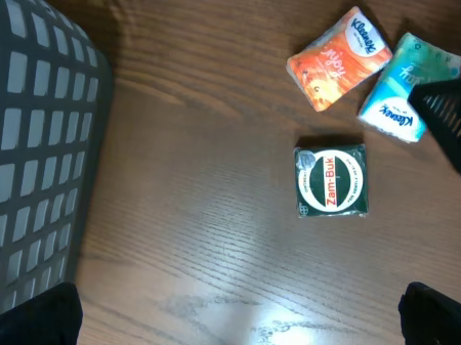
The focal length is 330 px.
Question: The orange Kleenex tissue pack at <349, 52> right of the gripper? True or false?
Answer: True

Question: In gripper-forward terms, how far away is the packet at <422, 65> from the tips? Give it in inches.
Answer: About 8.1 inches

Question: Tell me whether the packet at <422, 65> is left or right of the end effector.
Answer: Right

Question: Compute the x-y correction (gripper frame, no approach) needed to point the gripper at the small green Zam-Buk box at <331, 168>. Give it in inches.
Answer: 3.3 inches right and 1.7 inches down

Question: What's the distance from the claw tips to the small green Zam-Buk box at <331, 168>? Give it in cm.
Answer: About 21.9 centimetres

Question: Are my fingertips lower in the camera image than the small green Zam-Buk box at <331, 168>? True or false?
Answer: True

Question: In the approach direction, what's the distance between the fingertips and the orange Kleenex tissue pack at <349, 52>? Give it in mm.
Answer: About 220 millimetres

